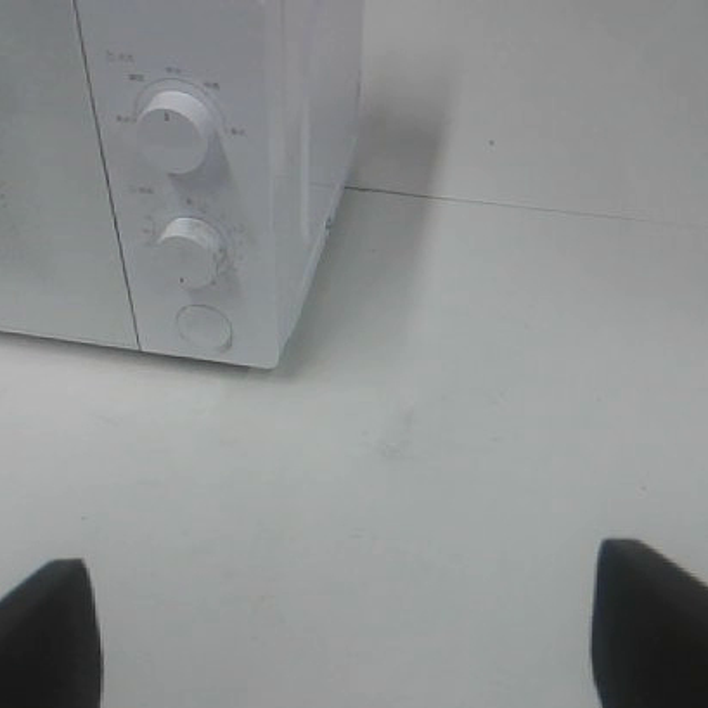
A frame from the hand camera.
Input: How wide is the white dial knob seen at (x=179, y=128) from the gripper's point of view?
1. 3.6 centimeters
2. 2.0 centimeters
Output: 1
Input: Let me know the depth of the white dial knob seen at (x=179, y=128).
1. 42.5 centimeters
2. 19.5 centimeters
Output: 1
